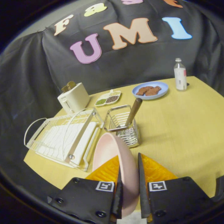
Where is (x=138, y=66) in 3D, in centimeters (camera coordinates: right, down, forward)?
(18.6, -41.2, 70.4)

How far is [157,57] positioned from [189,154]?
749mm

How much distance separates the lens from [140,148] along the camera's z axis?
25.2 cm

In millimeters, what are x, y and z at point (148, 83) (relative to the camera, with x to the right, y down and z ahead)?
(212, -201, 574)

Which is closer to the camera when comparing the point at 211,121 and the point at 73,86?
the point at 211,121

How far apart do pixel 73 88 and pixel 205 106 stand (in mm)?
694

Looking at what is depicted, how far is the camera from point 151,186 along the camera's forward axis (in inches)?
2.09

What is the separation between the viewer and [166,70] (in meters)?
0.64

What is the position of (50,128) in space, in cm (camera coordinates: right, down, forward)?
(-41.8, 11.5, 57.4)

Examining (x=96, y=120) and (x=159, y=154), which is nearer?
(x=159, y=154)

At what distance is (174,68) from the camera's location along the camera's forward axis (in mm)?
382

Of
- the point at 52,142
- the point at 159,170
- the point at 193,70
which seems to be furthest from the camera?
the point at 193,70

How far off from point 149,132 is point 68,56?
1021mm

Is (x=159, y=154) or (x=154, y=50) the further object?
(x=154, y=50)

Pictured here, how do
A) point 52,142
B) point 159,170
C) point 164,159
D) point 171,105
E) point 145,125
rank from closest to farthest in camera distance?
point 159,170, point 164,159, point 145,125, point 171,105, point 52,142

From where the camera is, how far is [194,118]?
0.839 feet

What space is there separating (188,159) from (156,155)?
8.4 cm

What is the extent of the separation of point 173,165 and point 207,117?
0.23 m

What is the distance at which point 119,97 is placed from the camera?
60.1 cm

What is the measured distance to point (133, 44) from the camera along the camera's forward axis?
0.60 meters

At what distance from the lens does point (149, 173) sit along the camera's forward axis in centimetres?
7.9

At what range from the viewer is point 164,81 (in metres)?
0.61

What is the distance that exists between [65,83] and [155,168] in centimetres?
110.7
